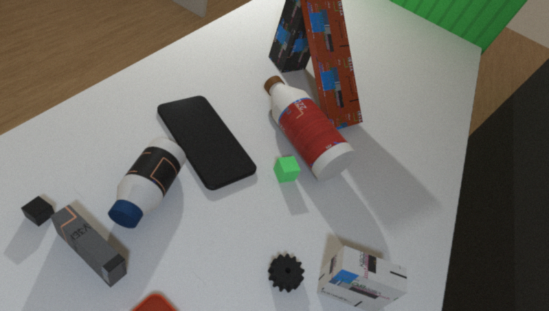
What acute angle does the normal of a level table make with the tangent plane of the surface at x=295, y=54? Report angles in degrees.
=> 0
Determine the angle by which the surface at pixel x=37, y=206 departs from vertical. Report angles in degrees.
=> 90
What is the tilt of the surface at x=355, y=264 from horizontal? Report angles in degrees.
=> 0
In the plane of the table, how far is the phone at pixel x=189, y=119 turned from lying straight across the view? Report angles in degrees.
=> 54
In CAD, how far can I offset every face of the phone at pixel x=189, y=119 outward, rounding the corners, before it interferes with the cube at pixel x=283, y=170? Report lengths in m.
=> 0.025
